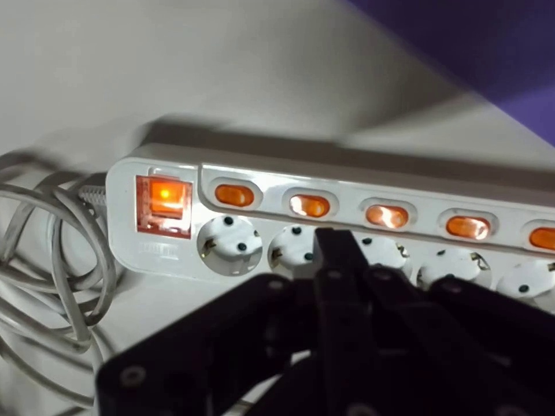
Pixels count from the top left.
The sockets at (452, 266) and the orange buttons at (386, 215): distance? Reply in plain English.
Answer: approx 52 mm
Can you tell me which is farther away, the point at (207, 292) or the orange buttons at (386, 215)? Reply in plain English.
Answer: It would be the point at (207, 292).
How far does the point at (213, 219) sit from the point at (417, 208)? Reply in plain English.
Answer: 116 mm
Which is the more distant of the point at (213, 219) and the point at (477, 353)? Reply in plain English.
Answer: My answer is the point at (213, 219).
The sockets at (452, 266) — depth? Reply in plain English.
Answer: I'd say 248 mm.
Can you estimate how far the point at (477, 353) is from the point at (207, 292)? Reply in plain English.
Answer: They're about 240 mm apart.
